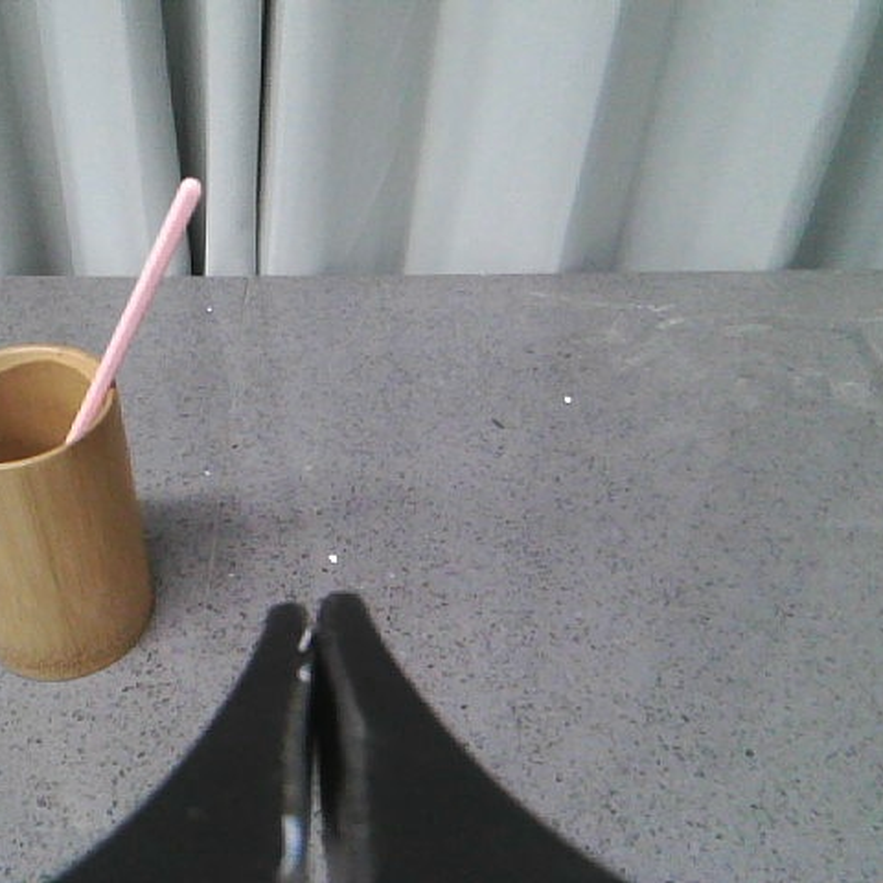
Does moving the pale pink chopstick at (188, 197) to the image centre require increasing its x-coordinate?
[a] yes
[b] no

[a]

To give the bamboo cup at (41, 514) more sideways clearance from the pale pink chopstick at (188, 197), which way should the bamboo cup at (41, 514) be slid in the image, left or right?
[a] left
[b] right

[a]

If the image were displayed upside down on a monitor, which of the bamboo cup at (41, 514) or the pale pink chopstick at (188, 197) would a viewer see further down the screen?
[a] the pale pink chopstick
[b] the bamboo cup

[a]

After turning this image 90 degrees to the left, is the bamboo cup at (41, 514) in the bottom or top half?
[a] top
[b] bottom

[b]

